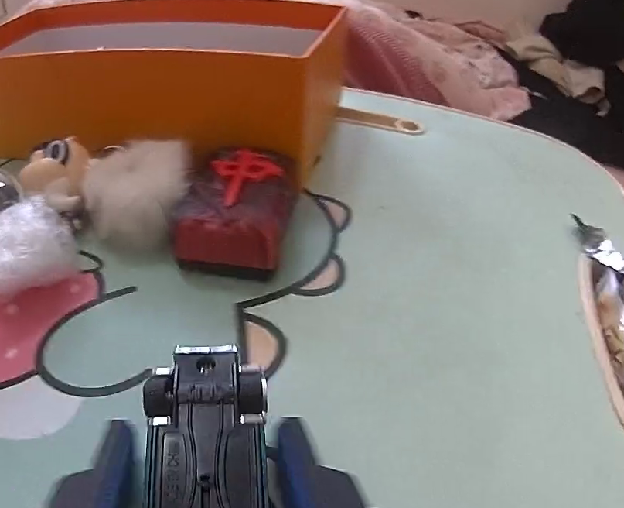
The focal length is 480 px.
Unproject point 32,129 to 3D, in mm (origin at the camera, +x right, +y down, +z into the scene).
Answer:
(-146, -72, 220)

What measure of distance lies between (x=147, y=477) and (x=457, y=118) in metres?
0.304

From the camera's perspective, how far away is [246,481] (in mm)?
94

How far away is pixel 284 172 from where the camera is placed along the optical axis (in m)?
0.189

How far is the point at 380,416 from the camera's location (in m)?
0.137

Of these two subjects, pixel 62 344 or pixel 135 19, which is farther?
pixel 135 19

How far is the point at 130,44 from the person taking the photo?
0.304m

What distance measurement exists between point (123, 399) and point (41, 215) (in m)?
0.074

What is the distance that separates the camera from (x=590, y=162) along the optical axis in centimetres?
30.1

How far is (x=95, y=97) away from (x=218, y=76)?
64mm

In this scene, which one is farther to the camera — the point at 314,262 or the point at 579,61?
the point at 579,61

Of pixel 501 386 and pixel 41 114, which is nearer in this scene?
pixel 501 386

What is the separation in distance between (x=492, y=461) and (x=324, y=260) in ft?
0.322

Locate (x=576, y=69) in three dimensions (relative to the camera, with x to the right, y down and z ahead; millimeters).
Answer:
(711, -486, 1043)

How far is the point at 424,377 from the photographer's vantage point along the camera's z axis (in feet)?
0.491

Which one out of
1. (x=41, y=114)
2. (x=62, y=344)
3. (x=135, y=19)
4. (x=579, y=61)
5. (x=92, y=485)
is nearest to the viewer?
(x=92, y=485)

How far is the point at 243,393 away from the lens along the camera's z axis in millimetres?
110

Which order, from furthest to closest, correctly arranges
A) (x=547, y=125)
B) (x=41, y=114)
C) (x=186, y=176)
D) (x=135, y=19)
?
(x=547, y=125) > (x=135, y=19) > (x=41, y=114) > (x=186, y=176)

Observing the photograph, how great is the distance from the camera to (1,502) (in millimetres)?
97

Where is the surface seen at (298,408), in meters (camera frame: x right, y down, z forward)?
(-0.003, 0.045, 0.136)

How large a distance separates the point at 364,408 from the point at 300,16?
0.786ft

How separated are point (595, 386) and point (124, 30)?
347 millimetres

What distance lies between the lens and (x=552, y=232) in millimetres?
225
